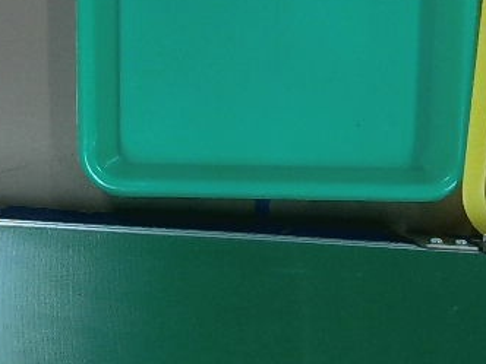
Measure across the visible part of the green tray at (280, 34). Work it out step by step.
Real span ≈ 24.9 cm
Opposite edges: (79, 42), (475, 42)
Span in the image = 475 − 79 = 396 px
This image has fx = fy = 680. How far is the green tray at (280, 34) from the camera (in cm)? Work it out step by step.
Depth = focal length × real span ÷ span in the image = 680 × 24.9 ÷ 396 = 42.8 cm
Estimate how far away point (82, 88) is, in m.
0.435
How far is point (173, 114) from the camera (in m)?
0.457
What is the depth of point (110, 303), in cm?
40.6
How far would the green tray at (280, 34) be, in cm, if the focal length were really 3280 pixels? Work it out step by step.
Depth = focal length × real span ÷ span in the image = 3280 × 24.9 ÷ 396 = 206.2 cm
